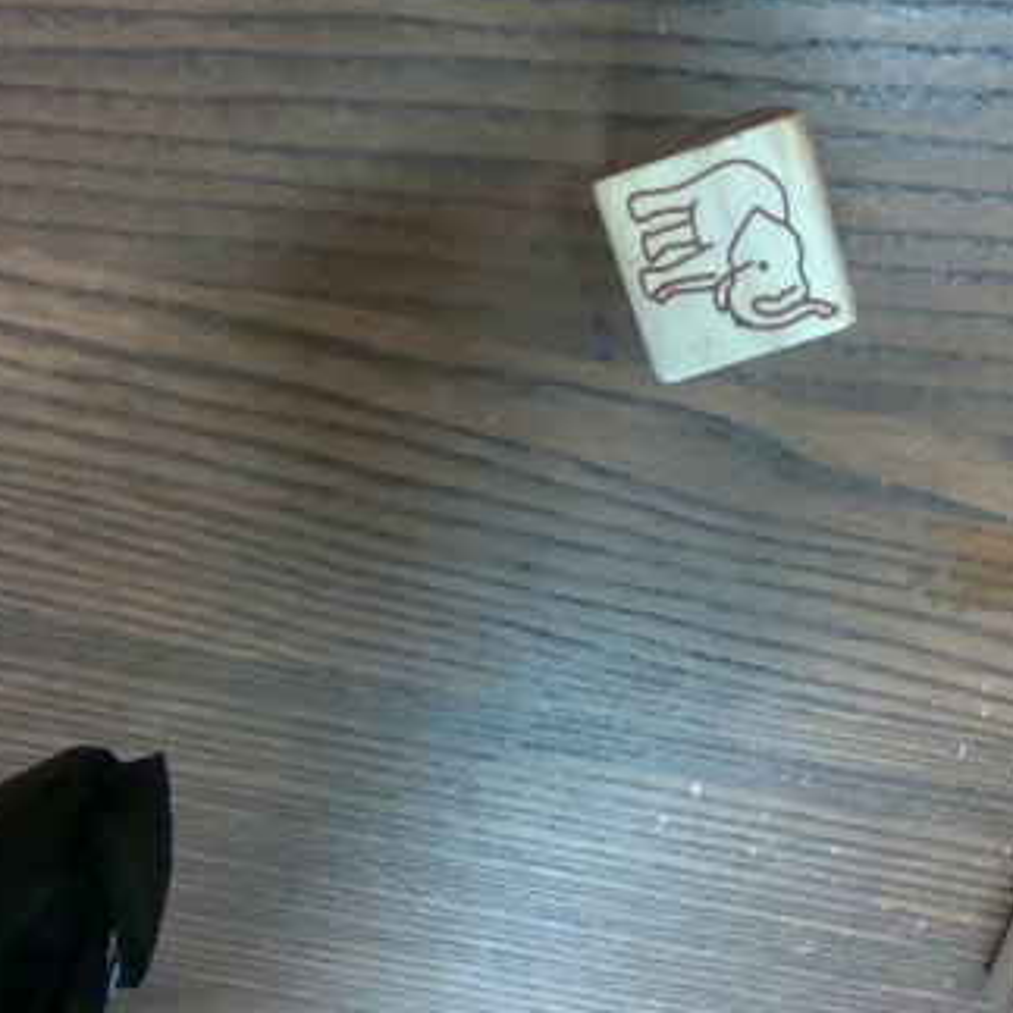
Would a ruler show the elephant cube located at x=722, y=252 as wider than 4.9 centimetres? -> No
